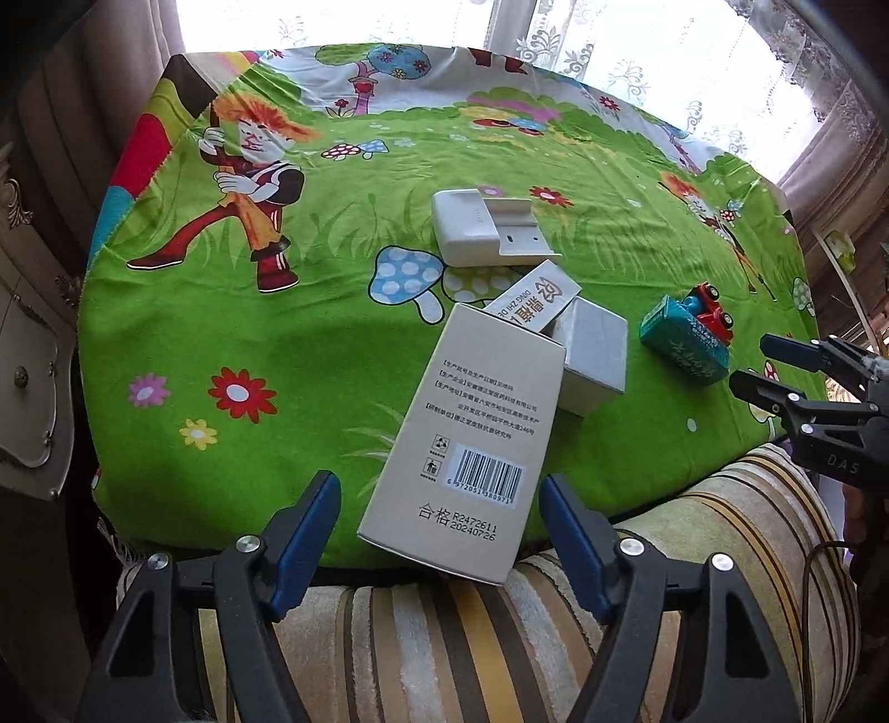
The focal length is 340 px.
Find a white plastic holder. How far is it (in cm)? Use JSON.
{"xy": [483, 227], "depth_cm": 19.8}
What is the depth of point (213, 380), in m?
0.14
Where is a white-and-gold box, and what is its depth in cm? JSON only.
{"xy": [534, 297], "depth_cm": 18.6}
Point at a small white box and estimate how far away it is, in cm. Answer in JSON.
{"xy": [591, 356], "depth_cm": 14.8}
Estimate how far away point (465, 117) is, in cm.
33.6
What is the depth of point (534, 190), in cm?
27.0
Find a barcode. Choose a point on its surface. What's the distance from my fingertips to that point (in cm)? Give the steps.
Where the fingertips would meet: at (437, 474), depth ≈ 13.1 cm
Barcode: at (485, 475), depth ≈ 10.9 cm
Forward = object depth - fingertip depth = 10.9 - 13.1 = -2.2 cm
Right of the fingertips ≈ 1.6 cm
Down from the fingertips ≈ -0.5 cm
Distance = sqrt(forward^2 + right^2 + down^2) = sqrt((-2.2)^2 + 1.6^2 + (-0.5)^2) = 2.8 cm
